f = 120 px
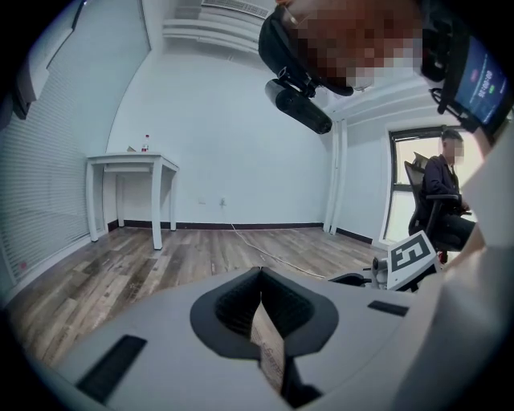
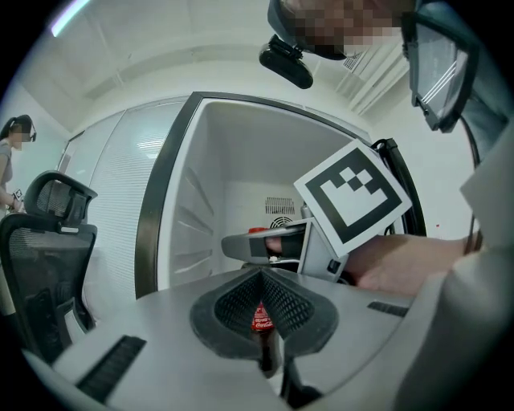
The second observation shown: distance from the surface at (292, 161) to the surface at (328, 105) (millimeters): 1751
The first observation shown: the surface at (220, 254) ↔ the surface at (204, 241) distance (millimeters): 283
